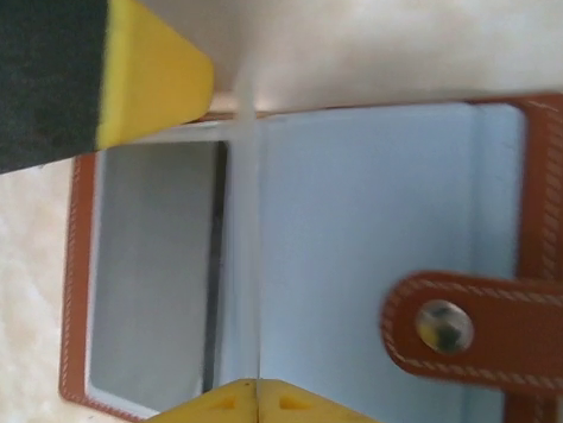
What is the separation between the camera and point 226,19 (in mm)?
152

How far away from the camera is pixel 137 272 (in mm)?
165

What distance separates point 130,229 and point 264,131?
0.213 feet

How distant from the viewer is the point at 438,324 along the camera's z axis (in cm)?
11.0

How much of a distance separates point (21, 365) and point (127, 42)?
0.164m

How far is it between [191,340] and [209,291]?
18 mm

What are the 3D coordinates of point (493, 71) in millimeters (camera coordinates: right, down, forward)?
(51, -33, 115)

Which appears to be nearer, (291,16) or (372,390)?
(372,390)

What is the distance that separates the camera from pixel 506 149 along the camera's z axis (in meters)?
0.107

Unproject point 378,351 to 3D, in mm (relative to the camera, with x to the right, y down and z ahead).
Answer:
(24, 35, 118)

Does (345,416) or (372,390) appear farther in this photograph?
(372,390)

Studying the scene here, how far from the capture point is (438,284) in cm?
11.0

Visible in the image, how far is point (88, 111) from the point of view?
0.102 meters

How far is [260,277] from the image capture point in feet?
0.447

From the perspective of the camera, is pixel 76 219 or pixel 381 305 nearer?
pixel 381 305

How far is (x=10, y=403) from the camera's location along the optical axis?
0.202 metres

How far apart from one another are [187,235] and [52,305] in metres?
0.081
